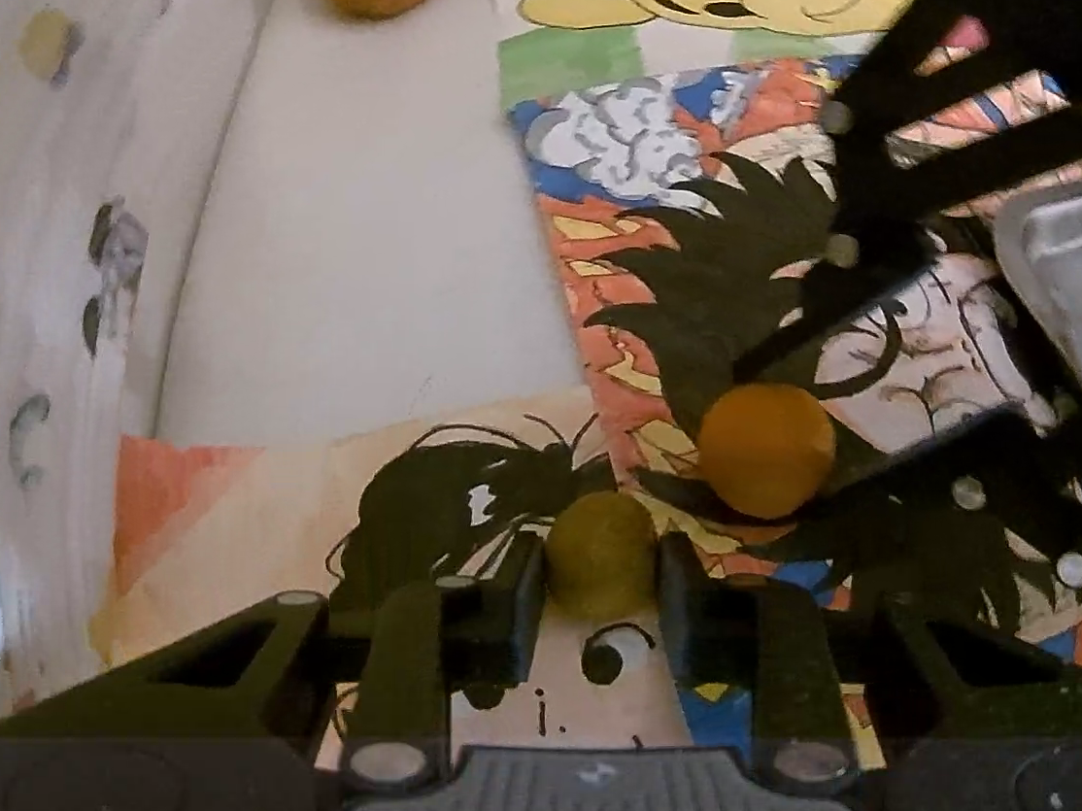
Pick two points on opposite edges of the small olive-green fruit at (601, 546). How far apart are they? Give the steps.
Physical size ≈ 3.0 cm
Edge pixels: (601, 490), (601, 624)
Size in the image = 624 - 490 = 134 px
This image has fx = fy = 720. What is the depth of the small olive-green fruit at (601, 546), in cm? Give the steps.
Depth = focal length · physical size / size in the image = 720 · 3.0 / 134 = 16.1 cm
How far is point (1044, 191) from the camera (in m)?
0.234
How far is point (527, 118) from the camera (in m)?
0.254
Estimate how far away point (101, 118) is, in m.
0.126
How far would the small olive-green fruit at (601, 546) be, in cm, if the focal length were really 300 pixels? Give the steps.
Depth = focal length · physical size / size in the image = 300 · 3.0 / 134 = 6.7 cm
